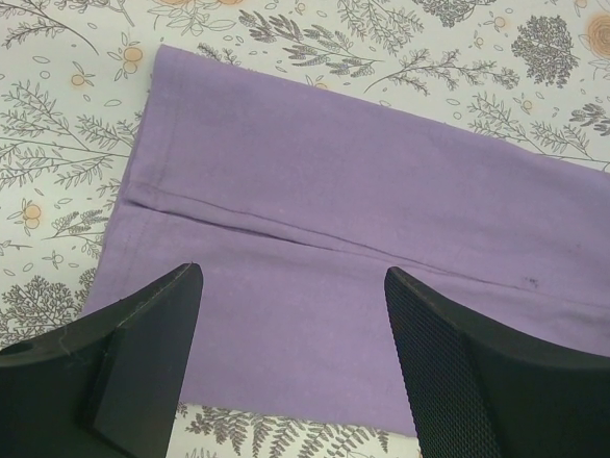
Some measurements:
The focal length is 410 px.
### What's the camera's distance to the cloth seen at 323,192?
30 centimetres

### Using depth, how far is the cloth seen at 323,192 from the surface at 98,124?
17 centimetres

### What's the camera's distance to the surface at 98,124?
28 centimetres

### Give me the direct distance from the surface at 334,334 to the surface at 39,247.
21 centimetres

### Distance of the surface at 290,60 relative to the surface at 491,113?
16 centimetres

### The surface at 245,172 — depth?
29 centimetres

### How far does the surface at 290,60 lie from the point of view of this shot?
30 centimetres

